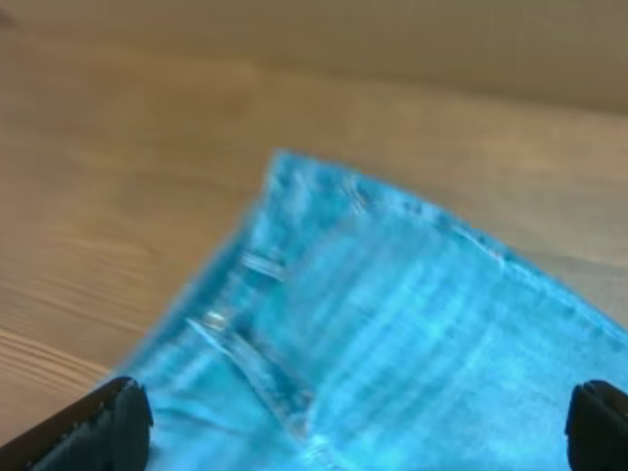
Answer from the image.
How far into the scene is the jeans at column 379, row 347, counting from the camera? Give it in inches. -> Somewhere near 16.6 inches.
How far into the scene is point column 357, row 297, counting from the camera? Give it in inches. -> Somewhere near 17.7 inches.
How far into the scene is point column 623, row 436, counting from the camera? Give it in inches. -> Somewhere near 2.9 inches.
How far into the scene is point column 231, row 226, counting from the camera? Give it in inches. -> Somewhere near 22.8 inches.
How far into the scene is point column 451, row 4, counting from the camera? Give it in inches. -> Somewhere near 18.1 inches.
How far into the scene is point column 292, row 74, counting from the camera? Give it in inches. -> Somewhere near 25.0 inches.
